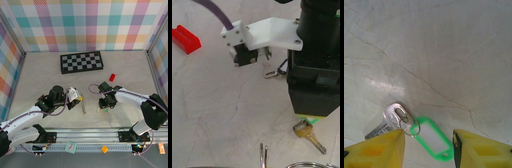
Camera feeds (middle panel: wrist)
the small red block at [184, 39] physical width (millimetres) = 36
